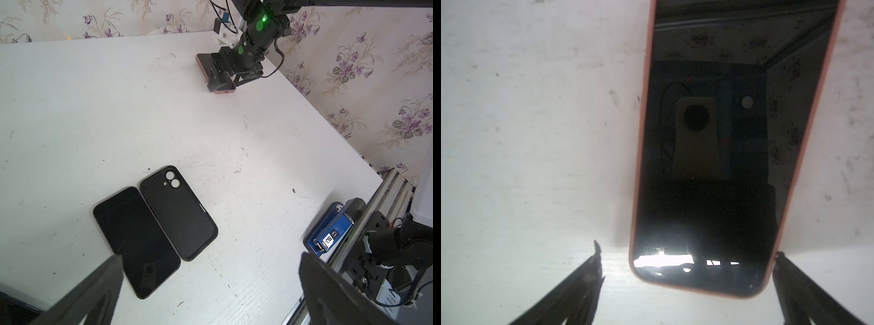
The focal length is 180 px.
In this image, how far are the gripper's fingertips from the salmon-pink soft case near <728, 146>?
(a) 36.8 cm
(b) 11.1 cm
(c) 20.2 cm
(d) 6.1 cm
(d)
